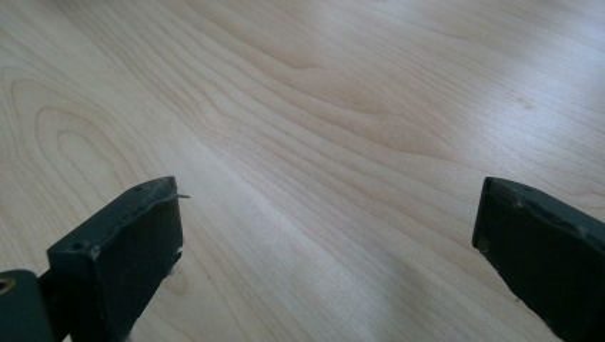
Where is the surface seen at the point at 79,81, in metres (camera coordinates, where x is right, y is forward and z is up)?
(-0.122, 0.168, 0.049)

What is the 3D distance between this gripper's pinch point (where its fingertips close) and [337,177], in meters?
0.032

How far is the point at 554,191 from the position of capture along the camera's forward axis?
0.145 metres

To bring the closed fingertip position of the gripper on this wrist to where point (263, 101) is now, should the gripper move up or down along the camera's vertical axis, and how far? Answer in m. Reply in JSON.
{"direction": "up", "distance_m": 0.044}

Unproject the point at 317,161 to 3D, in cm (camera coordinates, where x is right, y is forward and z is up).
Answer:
(0.7, 14.7, 0.4)

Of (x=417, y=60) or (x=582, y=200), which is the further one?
(x=417, y=60)

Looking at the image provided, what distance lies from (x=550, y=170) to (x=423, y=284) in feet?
0.310

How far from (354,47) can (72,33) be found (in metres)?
0.176

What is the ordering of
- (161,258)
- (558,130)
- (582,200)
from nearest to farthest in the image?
(161,258), (582,200), (558,130)

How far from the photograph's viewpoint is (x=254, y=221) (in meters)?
0.129

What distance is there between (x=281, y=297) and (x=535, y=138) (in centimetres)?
15.4

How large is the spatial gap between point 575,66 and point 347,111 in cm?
16.1

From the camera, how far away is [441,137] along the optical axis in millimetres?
160

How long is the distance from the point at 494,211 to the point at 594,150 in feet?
0.418

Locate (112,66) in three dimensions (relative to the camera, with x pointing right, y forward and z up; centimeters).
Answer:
(-10.9, 17.7, 6.0)

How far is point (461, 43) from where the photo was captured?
0.207m

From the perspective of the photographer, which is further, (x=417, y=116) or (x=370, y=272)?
(x=417, y=116)

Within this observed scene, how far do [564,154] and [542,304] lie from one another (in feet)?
0.408

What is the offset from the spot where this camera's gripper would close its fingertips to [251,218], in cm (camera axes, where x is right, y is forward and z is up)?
(-3.0, 1.7, -1.4)

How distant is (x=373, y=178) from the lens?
0.472ft

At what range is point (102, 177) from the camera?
0.136 meters

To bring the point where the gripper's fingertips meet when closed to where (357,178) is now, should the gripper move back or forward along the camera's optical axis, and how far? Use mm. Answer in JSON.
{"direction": "forward", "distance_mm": 31}

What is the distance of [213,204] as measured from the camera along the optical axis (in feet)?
0.434

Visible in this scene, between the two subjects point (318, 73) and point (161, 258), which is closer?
point (161, 258)

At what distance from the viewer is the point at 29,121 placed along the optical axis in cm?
15.1

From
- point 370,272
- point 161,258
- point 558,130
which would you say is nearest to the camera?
point 161,258

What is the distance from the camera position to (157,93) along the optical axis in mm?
166
